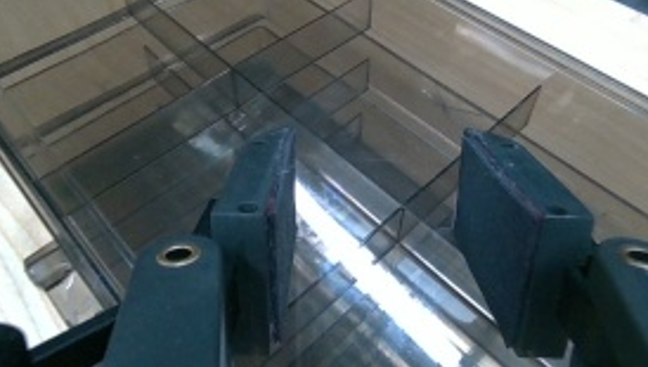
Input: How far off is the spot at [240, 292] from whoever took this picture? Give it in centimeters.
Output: 7.9 centimeters
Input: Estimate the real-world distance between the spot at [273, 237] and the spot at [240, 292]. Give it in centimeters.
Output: 0.9 centimeters
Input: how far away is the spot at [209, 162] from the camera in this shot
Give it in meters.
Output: 0.246 meters
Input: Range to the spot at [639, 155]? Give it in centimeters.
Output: 14.1 centimeters
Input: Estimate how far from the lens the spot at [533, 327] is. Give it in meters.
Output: 0.080 meters
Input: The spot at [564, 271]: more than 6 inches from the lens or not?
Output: no
